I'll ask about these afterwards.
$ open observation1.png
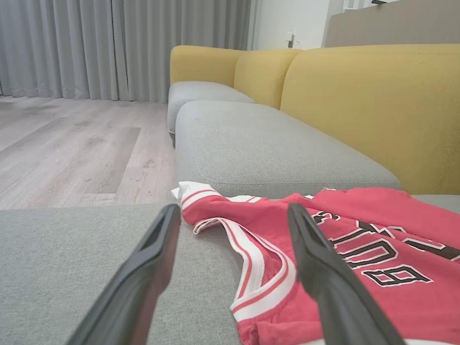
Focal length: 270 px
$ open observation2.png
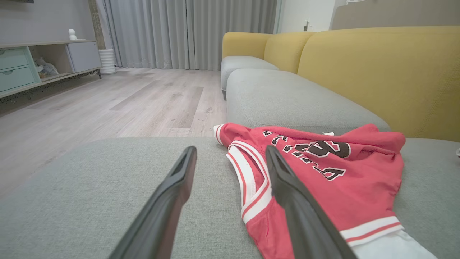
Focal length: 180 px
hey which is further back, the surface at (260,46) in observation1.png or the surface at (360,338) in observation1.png surface at (260,46) in observation1.png
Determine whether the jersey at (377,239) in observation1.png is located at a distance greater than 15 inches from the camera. Nope
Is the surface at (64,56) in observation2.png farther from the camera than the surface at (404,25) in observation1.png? Yep
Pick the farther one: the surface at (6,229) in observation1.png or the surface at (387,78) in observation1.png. surface at (387,78) in observation1.png
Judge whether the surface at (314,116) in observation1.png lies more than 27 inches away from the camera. Yep
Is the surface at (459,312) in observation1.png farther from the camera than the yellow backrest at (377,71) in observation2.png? Nope
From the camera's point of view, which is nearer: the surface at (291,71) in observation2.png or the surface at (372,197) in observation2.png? surface at (372,197) in observation2.png
